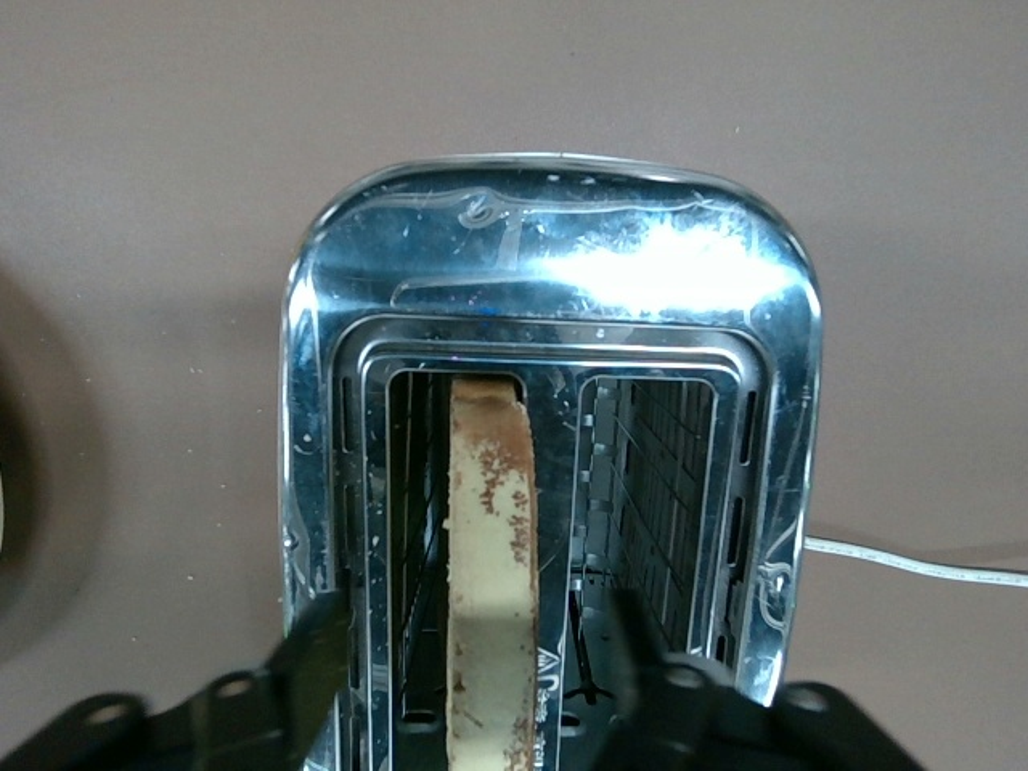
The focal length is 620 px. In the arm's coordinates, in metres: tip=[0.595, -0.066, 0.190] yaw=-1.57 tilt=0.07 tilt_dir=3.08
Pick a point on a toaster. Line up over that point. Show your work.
Toaster: at (644, 301)
Spot straight below the gripper: (476, 614)
Gap right in the picture ≈ 0.044 m
Gap up in the picture ≈ 0.081 m
Picture right, in the arm's axes = (cos(yaw), sin(yaw)) = (cos(-1.57), sin(-1.57)) = (0.001, -1.000)
Picture up, in the arm's axes = (-sin(yaw), cos(yaw)) = (1.000, 0.001)
Move = gap right × picture right + gap up × picture up = 0.044 × (0.001, -1.000) + 0.081 × (1.000, 0.001) = (0.081, -0.044) m
Goal = tip + move = (0.595, -0.066) + (0.081, -0.044) = (0.676, -0.110) m
Distance to move = √(0.081² + (-0.044)²) = 0.092 m
Lined up before the move (within 0.02 m)? 0.092 ≥ 0.02, so no
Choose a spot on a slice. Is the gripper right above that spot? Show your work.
Slice: at (493, 582)
Spot straight below the gripper: (476, 614)
Gap right in the picture ≈ 0.006 m
Gap up in the picture ≈ 0.026 m
Picture right, in the arm's axes = (cos(yaw), sin(yaw)) = (cos(-1.57), sin(-1.57)) = (0.001, -1.000)
Picture up, in the arm's axes = (-sin(yaw), cos(yaw)) = (1.000, 0.001)
Move = gap right × picture right + gap up × picture up = 0.006 × (0.001, -1.000) + 0.026 × (1.000, 0.001) = (0.026, -0.006) m
Goal = tip + move = (0.595, -0.066) + (0.026, -0.006) = (0.621, -0.072) m
Distance to move = √(0.026² + (-0.006)²) = 0.027 m
Lined up (within 0.02 m)? 0.027 ≥ 0.02, so no
